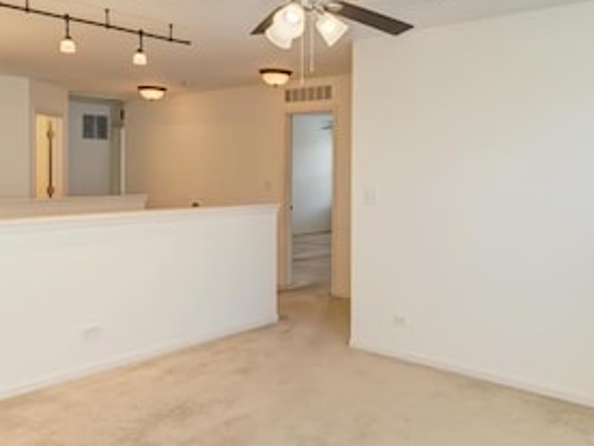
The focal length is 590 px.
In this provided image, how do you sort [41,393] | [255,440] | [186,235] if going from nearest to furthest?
[255,440]
[41,393]
[186,235]

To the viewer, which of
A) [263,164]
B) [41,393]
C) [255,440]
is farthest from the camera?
[263,164]

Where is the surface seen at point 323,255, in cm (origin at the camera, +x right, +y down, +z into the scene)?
(51, 49, 955)

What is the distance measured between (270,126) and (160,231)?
2.70 metres

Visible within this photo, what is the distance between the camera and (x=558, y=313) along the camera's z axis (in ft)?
11.9

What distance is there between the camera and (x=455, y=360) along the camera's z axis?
4.27m

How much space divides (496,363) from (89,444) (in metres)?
2.50

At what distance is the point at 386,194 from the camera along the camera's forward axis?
4629 millimetres

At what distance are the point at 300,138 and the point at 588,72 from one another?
7906mm

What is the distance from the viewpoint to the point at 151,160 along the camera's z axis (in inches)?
362

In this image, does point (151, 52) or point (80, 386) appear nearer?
point (80, 386)

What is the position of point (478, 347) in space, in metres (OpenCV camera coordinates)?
(1.32, 0.89, 4.11)

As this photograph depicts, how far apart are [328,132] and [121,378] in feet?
25.6

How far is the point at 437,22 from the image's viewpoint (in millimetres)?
4005

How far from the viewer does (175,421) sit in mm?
3710

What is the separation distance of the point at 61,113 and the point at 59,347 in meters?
4.79

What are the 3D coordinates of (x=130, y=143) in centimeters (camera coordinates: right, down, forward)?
(-245, -128, 966)

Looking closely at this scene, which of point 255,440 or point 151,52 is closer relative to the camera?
point 255,440

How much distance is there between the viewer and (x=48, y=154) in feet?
30.1

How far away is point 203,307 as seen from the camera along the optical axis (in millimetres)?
5312

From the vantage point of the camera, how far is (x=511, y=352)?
12.8 ft

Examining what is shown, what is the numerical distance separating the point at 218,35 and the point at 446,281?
266 cm

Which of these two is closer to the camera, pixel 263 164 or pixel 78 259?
pixel 78 259
